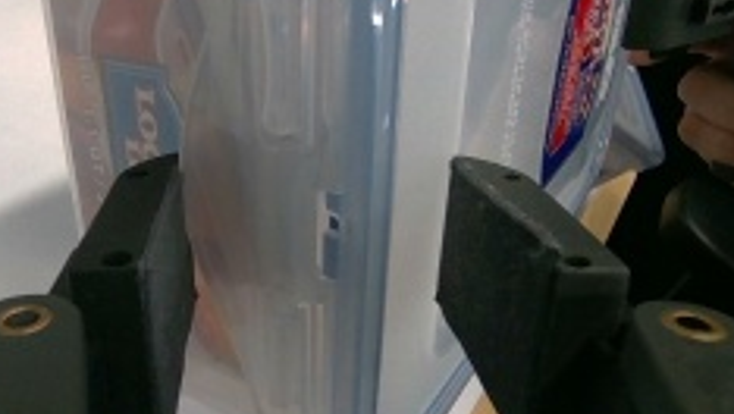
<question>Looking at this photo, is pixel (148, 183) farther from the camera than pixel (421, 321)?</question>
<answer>Nope</answer>
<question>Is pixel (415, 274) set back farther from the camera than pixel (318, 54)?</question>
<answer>Yep</answer>
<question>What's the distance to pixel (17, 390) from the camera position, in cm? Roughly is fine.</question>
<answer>6 cm</answer>
